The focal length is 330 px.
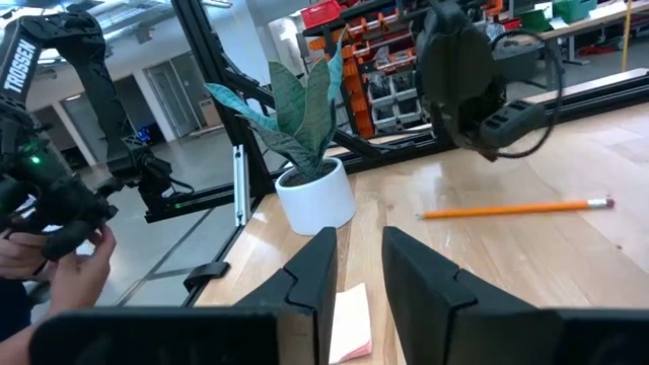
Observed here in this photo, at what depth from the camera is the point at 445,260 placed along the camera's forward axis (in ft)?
0.26

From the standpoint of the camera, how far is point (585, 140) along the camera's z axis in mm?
440

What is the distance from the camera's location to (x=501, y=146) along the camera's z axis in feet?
1.06

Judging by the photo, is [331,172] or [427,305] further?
[331,172]

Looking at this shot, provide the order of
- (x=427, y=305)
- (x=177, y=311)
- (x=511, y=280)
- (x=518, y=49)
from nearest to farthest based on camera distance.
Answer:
(x=177, y=311) → (x=427, y=305) → (x=511, y=280) → (x=518, y=49)

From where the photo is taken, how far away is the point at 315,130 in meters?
0.40

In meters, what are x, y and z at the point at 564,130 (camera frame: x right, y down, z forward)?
(0.358, -0.081, 0.489)

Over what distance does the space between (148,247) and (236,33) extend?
124.80 inches

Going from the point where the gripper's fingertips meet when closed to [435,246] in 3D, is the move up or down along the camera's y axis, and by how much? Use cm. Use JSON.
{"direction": "down", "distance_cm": 4.6}

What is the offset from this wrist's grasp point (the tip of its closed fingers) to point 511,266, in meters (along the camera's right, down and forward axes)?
(0.151, 0.053, 0.175)

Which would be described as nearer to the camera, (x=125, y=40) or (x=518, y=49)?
(x=518, y=49)

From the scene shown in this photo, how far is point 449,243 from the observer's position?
0.34m

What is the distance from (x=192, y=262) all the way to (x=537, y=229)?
2425mm

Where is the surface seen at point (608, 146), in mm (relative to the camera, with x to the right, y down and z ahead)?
(355, -47, 409)

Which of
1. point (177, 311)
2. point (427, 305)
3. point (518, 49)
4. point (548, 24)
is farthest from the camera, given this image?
point (548, 24)

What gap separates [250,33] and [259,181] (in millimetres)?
4570

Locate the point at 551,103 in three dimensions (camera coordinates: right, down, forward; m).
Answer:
(0.382, -0.136, 0.552)

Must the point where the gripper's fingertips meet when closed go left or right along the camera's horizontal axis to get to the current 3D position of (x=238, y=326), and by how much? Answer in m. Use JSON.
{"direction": "left", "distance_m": 0.020}

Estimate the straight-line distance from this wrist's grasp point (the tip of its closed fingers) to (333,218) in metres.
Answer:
0.32

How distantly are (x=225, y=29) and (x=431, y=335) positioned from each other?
5.19m

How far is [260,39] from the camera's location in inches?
181.03

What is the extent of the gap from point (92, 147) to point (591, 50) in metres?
6.29

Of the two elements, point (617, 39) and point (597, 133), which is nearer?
point (597, 133)

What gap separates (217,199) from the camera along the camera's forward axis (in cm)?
65.4

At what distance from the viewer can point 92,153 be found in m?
4.54

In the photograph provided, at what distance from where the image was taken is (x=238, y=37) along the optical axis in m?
4.58
